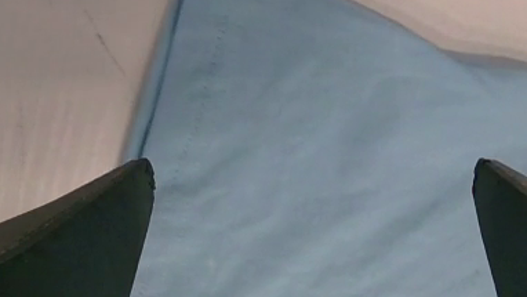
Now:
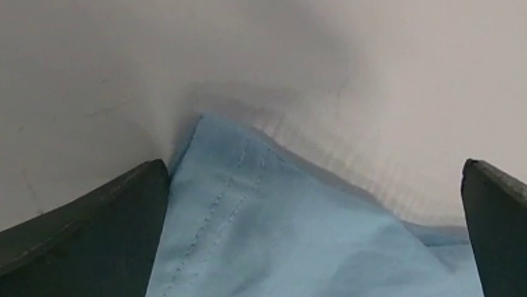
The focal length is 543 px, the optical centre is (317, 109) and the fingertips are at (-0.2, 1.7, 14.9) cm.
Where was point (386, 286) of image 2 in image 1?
[423, 108]
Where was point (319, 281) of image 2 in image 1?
[352, 104]
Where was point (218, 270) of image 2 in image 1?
[243, 88]
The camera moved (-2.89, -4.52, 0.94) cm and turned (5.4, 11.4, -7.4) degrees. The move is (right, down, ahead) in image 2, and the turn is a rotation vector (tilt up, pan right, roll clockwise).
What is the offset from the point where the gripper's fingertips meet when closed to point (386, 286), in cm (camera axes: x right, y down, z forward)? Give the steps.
Same point in image 1: (423, 108)
Lens distortion: small
With the camera's turn undone = (423, 108) rotated by (-5.4, -11.4, 7.4) degrees = (310, 165)
Parallax in y = 165 - 286 = -121 px
Pixels from centre = 165 - 109 = 56 px
Depth = (focal length · move down - pixels from centre · move ahead) / parallax = (543 · (-4.52) - 56 · 0.94) / (-121) = (-2454.36 - 52.64) / (-121) = -2507 / (-121) = 20.7 cm
Right of the camera = (x - centre x) · depth / focal length = (386 - 317) · 20.7 / 543 = 2.6 cm
Down from the camera = (y - centre y) · depth / focal length = (286 - 109) · 20.7 / 543 = 6.7 cm
Offset = (right, down, depth) - fingertips = (2.6, 6.7, 20.7) - (-0.2, 1.7, 14.9) = (2.8, 5.0, 5.8) cm
If I closed now, would that point be between the fingertips? no
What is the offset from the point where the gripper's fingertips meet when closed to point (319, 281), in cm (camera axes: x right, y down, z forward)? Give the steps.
Same point in image 1: (352, 104)
Lens distortion: small
With the camera's turn undone = (352, 104) rotated by (-5.4, -11.4, 7.4) degrees = (241, 153)
Parallax in y = 153 - 281 = -128 px
Pixels from centre = 153 - 109 = 44 px
Depth = (focal length · move down - pixels from centre · move ahead) / parallax = (543 · (-4.52) - 44 · 0.94) / (-128) = (-2454.36 - 41.36) / (-128) = -2495.72 / (-128) = 19.5 cm
Right of the camera = (x - centre x) · depth / focal length = (319 - 317) · 19.5 / 543 = 0.1 cm
Down from the camera = (y - centre y) · depth / focal length = (281 - 109) · 19.5 / 543 = 6.2 cm
Offset = (right, down, depth) - fingertips = (0.1, 6.2, 19.5) - (-0.2, 1.7, 14.9) = (0.3, 4.5, 4.6) cm
If I closed now, would that point be between the fingertips? no
